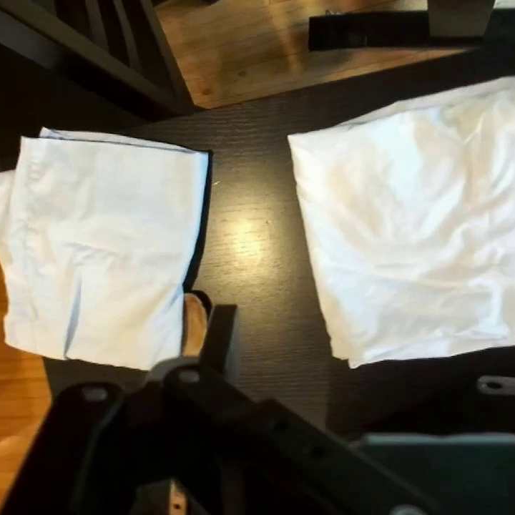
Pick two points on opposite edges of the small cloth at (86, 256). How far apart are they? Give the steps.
Real size ~ 28.2 cm
Edges: (73, 359), (102, 133)
Size in the image = sqrt((102 - 73)**2 + (359 - 133)**2) = 228 px
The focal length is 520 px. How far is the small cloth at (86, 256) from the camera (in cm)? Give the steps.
Depth = focal length * real size / size in the image = 520 * 28.2 / 228 = 64.3 cm
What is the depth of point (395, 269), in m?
0.537
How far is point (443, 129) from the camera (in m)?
0.488
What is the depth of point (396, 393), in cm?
57.6
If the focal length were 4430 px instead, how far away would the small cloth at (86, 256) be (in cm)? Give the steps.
Depth = focal length * real size / size in the image = 4430 * 28.2 / 228 = 547.9 cm
